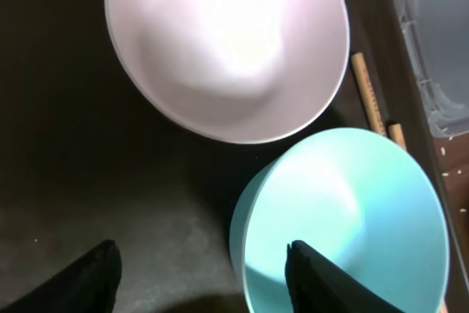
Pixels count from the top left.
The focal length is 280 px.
1. How far to the left or right of where the gripper is pointing is the light blue bowl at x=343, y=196? Report lengths in cm.
9.7 cm right, roughly.
